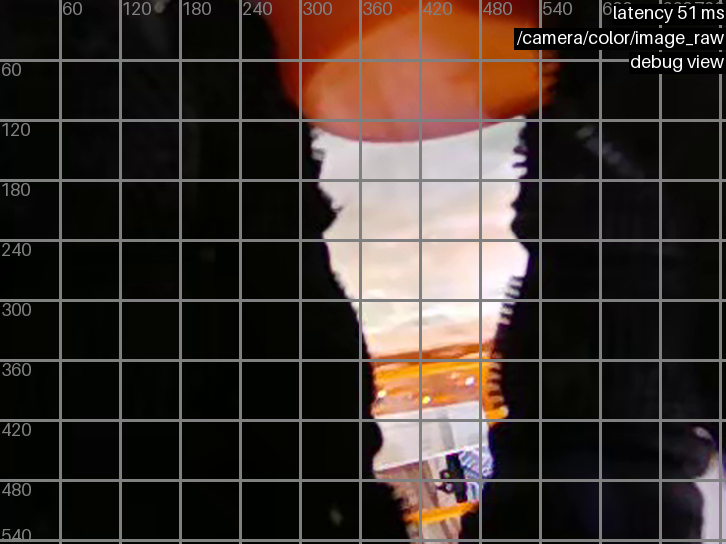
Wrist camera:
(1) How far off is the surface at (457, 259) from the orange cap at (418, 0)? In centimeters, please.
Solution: around 13.3 cm
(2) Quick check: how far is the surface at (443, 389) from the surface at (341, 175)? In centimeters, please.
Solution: around 23.8 cm
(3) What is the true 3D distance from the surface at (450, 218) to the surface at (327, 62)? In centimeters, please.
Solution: around 9.3 cm
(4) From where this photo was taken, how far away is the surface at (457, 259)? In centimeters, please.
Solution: around 22.1 cm
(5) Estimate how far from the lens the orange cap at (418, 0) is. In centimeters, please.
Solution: around 9.1 cm
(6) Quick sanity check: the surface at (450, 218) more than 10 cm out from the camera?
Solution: yes
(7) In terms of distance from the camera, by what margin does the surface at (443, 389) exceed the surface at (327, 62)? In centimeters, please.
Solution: around 28.3 cm
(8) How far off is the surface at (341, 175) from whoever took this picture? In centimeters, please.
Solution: around 15.4 cm
